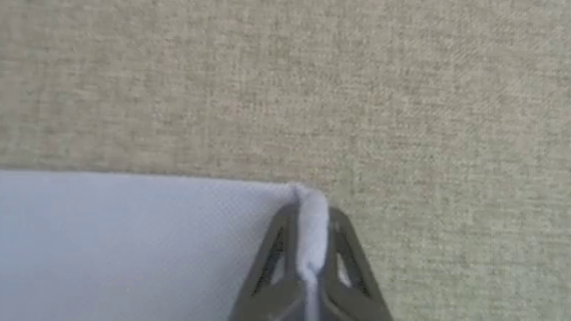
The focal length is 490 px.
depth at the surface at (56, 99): 11.2 centimeters.
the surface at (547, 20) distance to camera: 12.1 centimeters.
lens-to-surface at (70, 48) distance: 11.5 centimeters.
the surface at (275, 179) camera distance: 11.1 centimeters.
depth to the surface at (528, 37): 12.0 centimeters.
